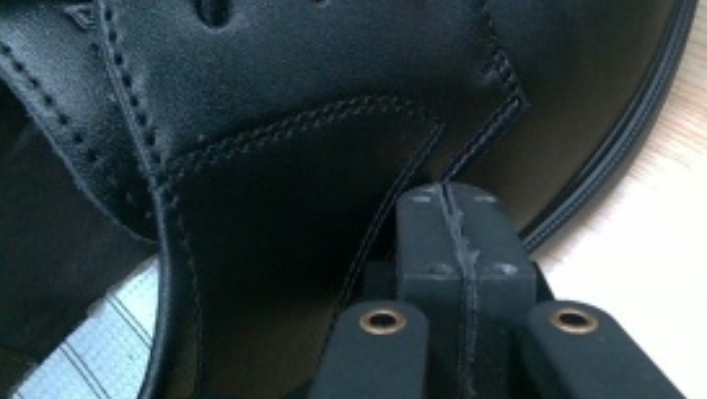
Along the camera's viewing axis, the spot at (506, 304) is 77 millimeters out.
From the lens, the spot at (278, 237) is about 88 millimeters away.
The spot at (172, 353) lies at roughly 84 millimeters from the camera.
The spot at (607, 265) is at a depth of 140 millimeters.
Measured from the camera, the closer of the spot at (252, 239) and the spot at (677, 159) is the spot at (252, 239).
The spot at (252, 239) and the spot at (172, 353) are 20 millimeters apart.
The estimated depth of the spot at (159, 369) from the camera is 83 millimeters.
